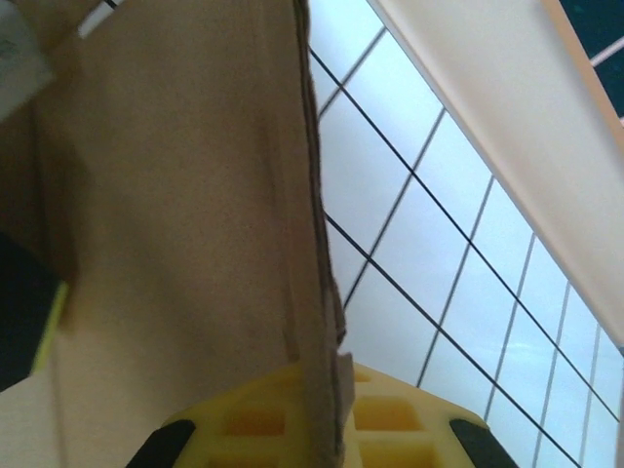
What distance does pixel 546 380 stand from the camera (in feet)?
1.422

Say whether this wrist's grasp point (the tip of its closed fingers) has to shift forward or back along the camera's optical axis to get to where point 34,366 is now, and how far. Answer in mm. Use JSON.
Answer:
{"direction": "forward", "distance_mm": 48}

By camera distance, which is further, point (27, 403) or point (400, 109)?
point (400, 109)

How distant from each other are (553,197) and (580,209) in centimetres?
3.5

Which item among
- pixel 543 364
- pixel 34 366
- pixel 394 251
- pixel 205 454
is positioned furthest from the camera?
pixel 543 364

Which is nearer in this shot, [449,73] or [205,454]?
[205,454]

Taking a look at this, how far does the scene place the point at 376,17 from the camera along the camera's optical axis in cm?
35.3

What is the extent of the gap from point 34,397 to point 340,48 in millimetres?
311

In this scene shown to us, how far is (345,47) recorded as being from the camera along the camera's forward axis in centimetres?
32.3

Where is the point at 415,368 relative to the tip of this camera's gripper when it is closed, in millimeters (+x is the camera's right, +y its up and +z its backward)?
(84, -72, -223)

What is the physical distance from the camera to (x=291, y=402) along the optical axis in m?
0.069

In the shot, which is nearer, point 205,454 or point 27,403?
point 205,454

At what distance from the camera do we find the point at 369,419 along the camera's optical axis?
0.070 metres

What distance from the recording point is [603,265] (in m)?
0.506

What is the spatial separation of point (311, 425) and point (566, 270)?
55.9 centimetres

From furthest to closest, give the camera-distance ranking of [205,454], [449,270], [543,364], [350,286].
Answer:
[543,364] → [449,270] → [350,286] → [205,454]

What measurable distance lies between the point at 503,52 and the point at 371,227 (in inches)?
8.74

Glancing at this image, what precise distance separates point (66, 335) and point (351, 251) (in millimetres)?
189

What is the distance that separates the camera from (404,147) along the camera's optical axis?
348mm

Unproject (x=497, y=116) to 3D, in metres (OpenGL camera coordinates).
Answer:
(0.201, 0.131, -0.413)

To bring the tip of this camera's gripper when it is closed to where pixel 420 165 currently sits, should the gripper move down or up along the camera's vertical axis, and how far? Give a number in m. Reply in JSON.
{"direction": "up", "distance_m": 0.102}

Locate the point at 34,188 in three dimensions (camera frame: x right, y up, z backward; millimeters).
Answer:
(-130, 23, -179)

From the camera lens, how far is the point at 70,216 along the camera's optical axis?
0.176 meters

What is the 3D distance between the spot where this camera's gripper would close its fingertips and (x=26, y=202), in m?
0.167

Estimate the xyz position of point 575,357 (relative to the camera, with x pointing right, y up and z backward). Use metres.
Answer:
(0.335, -0.151, -0.484)

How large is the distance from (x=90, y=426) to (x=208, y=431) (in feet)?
0.479

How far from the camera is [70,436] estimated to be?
171 millimetres
